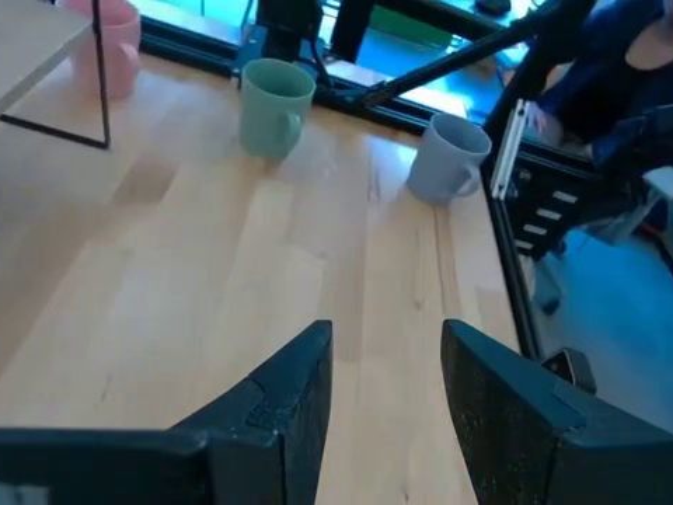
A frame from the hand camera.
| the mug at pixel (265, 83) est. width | 8.1 centimeters |
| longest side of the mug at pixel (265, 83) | 12.2 centimeters |
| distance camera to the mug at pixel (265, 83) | 58.2 centimeters |
